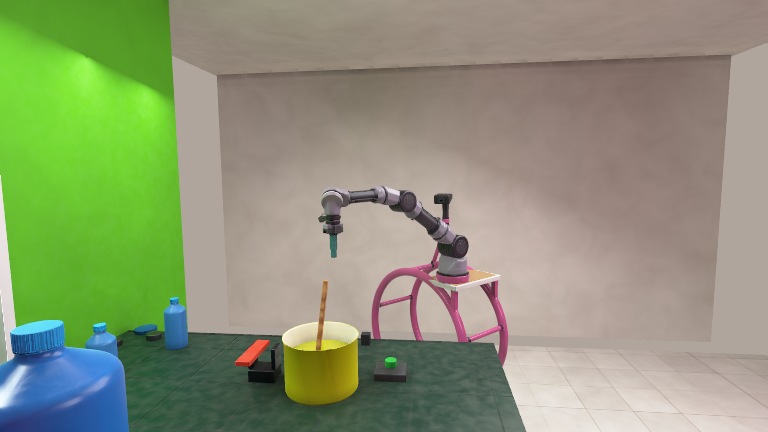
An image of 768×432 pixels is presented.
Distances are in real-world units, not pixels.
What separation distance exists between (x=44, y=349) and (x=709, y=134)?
4.65 meters

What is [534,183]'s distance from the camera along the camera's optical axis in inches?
152.59

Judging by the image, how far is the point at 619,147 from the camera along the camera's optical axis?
376.0cm

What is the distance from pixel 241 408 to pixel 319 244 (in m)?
2.84

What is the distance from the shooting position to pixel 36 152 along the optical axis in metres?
1.57

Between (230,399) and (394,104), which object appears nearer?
(230,399)

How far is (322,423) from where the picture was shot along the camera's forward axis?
49.91 inches

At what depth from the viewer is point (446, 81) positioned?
3.87 m

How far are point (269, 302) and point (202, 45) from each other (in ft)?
8.14

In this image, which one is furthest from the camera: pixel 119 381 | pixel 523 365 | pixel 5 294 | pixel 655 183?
pixel 655 183

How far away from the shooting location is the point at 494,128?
3867 millimetres

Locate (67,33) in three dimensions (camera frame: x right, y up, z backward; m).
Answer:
(-1.304, 0.752, -1.706)

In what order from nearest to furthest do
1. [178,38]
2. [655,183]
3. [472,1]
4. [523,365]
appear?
[472,1], [178,38], [523,365], [655,183]

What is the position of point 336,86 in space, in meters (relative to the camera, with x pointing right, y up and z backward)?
(-0.458, 1.249, -3.993)

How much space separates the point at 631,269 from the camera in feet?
12.65

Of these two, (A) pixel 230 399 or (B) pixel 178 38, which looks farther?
(B) pixel 178 38

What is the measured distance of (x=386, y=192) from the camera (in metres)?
1.91

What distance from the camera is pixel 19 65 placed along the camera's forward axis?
150.8cm

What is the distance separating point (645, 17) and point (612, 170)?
1446mm

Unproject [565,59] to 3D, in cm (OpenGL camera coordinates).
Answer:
(161.7, 139.5, -369.0)

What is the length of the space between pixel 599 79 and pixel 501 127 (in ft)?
3.09

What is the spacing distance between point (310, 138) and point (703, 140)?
358.2 cm
